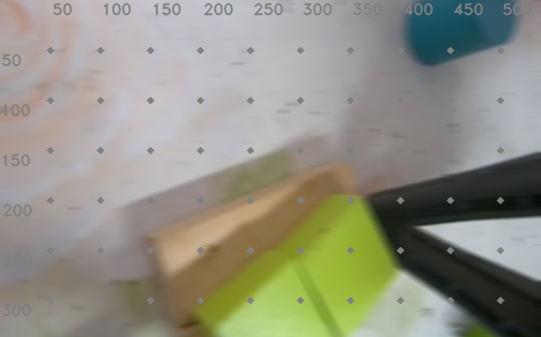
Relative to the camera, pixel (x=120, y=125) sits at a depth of 10.9 cm.
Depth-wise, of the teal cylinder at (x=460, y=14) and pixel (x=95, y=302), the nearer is pixel (x=95, y=302).
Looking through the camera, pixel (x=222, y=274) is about 10.9 cm away.
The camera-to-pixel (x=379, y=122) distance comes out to 16.8 cm.
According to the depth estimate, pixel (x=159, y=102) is 11.6 cm from the camera.
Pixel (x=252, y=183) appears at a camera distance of 13.3 cm.
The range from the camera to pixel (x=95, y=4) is 10.6 cm.
